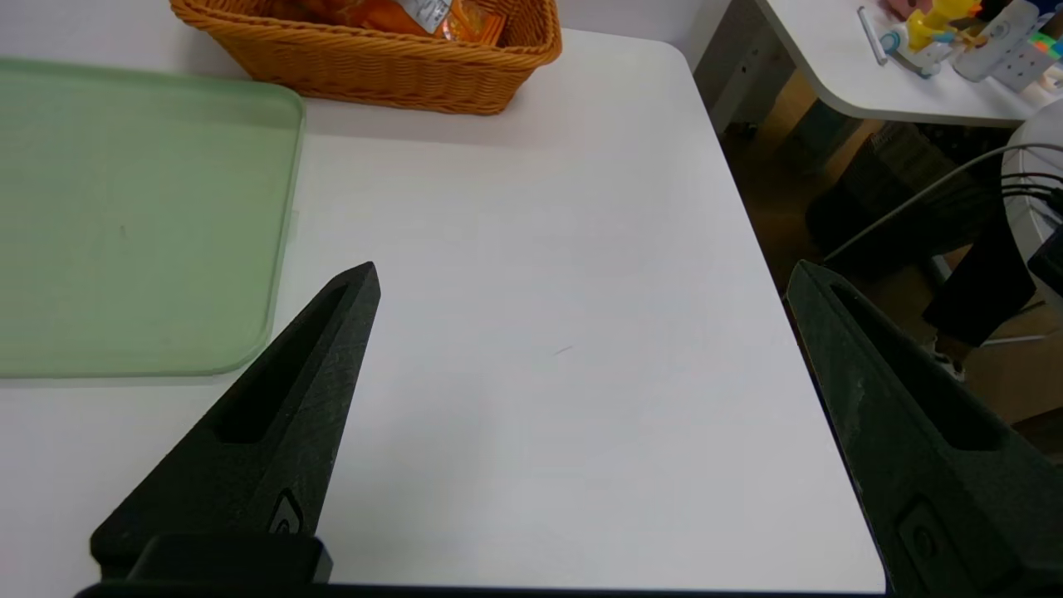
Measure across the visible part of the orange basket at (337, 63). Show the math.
True span ≈ 25.5 cm
Edges: (232, 57), (556, 57)
Span in the image = 556 − 232 = 324 px
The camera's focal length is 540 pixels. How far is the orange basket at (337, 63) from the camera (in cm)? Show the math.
Depth = focal length × true span / span in the image = 540 × 25.5 / 324 = 42.5 cm
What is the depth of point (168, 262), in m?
0.36
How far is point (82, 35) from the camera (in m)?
0.45
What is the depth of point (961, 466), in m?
0.07
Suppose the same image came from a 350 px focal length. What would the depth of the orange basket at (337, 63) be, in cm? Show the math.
Depth = focal length × true span / span in the image = 350 × 25.5 / 324 = 27.5 cm
